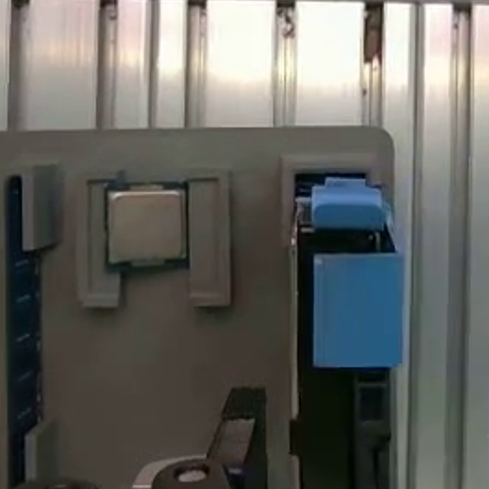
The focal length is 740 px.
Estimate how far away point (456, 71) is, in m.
0.338
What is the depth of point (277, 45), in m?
0.337
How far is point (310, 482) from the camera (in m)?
0.173
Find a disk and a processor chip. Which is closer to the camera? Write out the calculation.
Disk: at (353, 303), depth ≈ 16.9 cm
Processor chip: at (146, 224), depth ≈ 31.0 cm
Compare the depths: 16.9 < 31.0
Answer: disk
